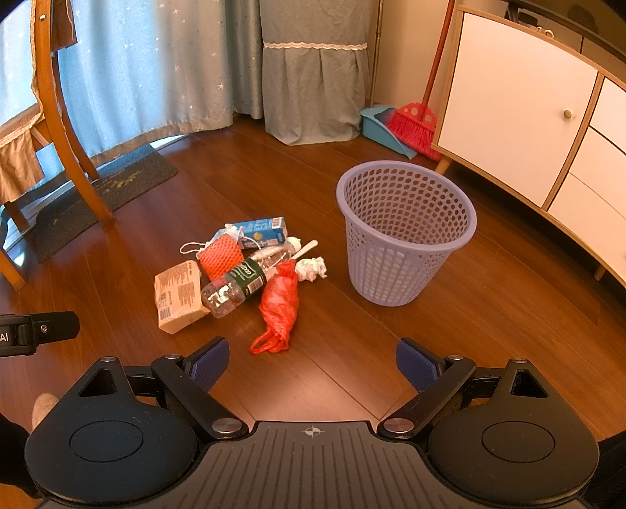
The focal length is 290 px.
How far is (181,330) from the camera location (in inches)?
21.65

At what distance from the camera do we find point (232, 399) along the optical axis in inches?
18.34

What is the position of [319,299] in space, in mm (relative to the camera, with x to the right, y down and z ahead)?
(98, 8, 562)

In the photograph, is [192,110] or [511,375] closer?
[511,375]

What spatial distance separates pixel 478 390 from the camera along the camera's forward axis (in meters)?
0.083

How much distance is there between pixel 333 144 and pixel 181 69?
0.649m

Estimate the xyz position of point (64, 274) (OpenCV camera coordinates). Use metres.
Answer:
(-0.581, -0.059, 0.687)

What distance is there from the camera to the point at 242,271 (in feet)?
1.718

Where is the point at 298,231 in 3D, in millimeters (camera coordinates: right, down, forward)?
(69, -147, 672)

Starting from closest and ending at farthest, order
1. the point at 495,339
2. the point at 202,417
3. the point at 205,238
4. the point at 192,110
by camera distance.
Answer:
1. the point at 202,417
2. the point at 495,339
3. the point at 205,238
4. the point at 192,110

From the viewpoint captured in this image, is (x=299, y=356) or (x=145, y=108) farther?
(x=145, y=108)

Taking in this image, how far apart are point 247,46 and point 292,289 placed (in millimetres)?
962

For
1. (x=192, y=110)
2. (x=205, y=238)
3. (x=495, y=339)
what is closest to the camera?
(x=495, y=339)

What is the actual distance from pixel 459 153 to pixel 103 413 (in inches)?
35.90

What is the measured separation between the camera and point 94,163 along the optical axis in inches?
37.30

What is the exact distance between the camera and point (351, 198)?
44.7 cm

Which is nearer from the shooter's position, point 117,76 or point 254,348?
point 254,348

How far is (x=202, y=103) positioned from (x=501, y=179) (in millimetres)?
1055

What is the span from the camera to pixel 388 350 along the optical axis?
0.487 m

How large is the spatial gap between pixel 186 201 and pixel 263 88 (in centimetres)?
53.6

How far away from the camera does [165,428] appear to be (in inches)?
2.37

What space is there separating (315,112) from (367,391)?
889 mm

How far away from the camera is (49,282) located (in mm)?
677
